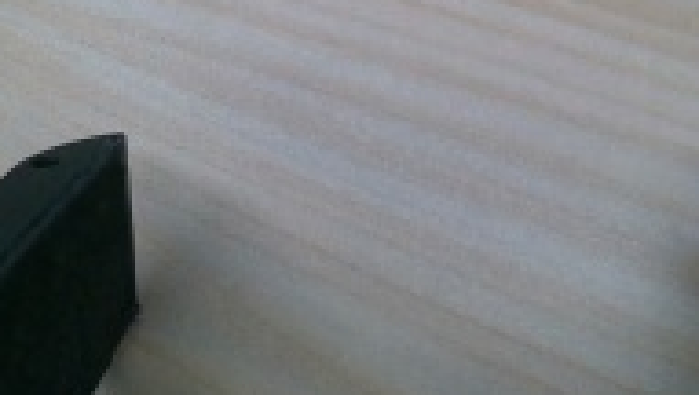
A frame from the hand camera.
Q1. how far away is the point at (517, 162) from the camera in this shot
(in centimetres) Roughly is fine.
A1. 11 cm or so.

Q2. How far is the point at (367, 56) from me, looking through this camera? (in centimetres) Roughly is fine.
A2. The point at (367, 56) sits about 12 cm away.

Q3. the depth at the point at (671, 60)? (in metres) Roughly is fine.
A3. I'd say 0.12 m.

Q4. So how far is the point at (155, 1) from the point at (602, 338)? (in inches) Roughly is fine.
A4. Approximately 3 in.

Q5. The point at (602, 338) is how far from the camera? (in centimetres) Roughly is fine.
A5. 10 cm, roughly.

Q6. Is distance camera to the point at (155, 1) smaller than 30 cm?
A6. Yes

